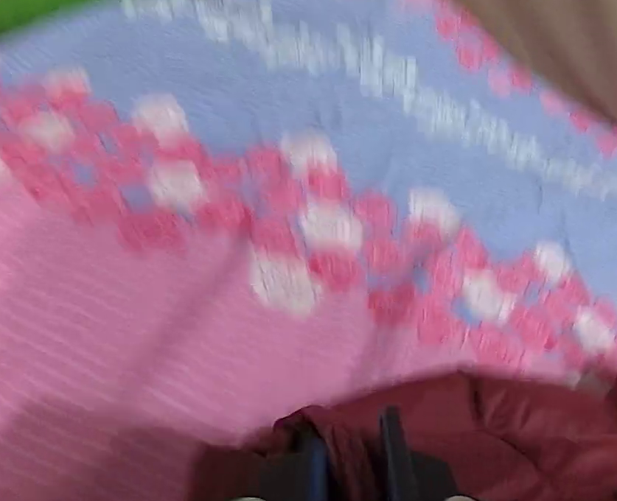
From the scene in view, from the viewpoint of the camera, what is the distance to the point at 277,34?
363mm

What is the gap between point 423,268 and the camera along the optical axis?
0.815ft

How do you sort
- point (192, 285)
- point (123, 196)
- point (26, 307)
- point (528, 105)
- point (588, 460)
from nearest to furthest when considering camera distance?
point (588, 460), point (26, 307), point (192, 285), point (123, 196), point (528, 105)

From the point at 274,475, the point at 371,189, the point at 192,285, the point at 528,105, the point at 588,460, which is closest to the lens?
the point at 274,475

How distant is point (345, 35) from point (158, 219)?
259 millimetres

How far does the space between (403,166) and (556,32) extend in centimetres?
30.2

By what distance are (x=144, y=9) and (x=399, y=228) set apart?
0.290 metres

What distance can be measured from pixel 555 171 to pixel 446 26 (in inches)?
7.35

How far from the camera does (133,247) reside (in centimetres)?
19.8

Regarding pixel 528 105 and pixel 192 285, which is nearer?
pixel 192 285

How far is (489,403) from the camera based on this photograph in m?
0.153

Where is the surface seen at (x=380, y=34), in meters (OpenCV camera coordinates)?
(0.061, -0.201, 0.382)

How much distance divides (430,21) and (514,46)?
0.387ft

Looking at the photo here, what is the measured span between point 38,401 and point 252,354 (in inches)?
3.36

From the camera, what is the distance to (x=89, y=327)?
16.1 centimetres

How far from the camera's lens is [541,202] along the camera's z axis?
0.342 metres

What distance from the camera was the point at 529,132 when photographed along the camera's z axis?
0.417 metres

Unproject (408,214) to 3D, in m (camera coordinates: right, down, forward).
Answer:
(0.061, -0.023, 0.278)

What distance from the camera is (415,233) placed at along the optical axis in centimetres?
26.7

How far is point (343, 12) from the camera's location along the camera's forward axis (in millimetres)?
380

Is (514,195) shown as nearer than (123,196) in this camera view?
No

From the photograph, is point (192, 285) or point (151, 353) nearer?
point (151, 353)

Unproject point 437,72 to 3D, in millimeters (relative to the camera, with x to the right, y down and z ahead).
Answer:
(118, -172, 398)
